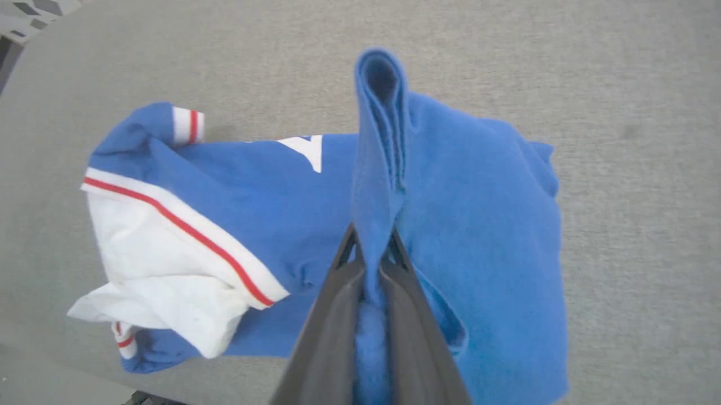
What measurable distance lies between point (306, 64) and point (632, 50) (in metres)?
0.215

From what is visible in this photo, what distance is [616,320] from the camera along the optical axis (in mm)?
139

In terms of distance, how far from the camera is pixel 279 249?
0.561ft

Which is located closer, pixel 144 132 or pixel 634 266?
pixel 634 266

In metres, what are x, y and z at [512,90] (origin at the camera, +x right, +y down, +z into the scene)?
(0.094, -0.069, 0.170)

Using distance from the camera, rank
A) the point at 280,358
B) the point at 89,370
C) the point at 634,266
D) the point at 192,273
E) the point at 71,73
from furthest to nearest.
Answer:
the point at 71,73
the point at 89,370
the point at 280,358
the point at 192,273
the point at 634,266

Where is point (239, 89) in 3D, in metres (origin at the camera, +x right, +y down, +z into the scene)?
(-0.100, -0.094, 0.228)

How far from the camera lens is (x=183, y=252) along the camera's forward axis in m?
0.169

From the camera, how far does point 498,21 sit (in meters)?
0.183

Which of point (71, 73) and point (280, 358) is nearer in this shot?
point (280, 358)

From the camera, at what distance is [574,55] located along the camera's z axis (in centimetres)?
16.6

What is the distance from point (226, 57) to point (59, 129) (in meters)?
0.229

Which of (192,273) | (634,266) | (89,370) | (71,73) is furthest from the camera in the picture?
(71,73)

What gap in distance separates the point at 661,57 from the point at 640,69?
0.016 metres

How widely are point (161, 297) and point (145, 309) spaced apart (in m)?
0.016

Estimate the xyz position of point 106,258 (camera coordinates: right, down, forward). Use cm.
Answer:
(-16.9, 3.7, 17.9)

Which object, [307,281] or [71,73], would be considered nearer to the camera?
[307,281]

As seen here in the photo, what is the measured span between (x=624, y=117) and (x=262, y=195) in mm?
221

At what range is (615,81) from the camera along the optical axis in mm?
157

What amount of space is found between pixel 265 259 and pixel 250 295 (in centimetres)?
2.2

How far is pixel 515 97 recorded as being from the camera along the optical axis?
0.168m

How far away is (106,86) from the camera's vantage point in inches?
11.14

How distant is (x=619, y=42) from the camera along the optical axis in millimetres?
162
